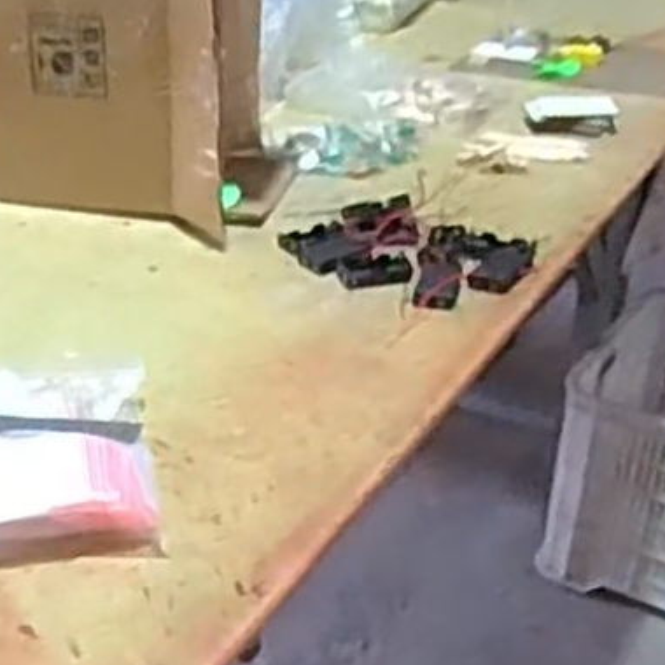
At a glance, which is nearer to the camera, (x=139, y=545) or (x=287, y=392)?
(x=139, y=545)

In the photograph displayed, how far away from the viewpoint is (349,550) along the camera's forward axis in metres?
1.976

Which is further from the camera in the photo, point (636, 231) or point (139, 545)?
point (636, 231)

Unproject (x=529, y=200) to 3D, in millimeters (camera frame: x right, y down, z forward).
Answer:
(183, -123, 1199)

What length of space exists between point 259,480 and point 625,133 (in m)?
0.779

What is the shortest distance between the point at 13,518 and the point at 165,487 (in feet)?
0.351

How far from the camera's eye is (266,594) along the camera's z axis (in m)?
0.679

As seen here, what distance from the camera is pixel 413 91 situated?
147.6 cm

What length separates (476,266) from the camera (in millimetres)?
1062

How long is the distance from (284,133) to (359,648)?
779 millimetres

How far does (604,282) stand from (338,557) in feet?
1.931

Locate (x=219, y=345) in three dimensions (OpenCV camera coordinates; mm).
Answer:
(-86, 10, 939)

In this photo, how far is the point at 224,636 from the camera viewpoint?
644 mm

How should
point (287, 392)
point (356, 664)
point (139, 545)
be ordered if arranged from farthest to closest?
point (356, 664) > point (287, 392) > point (139, 545)

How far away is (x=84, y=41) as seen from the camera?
1.097m

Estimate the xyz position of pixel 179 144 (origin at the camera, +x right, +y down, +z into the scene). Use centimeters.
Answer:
(-14.0, -17.1, 112.3)

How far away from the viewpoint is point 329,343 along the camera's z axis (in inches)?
37.30

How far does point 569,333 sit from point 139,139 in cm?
97.2

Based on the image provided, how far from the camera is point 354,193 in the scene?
1.198m

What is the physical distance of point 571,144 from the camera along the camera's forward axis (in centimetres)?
136.7

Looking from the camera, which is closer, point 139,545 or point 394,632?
point 139,545

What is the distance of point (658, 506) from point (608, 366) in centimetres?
29.0

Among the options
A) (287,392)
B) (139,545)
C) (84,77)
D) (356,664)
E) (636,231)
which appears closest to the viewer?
(139,545)
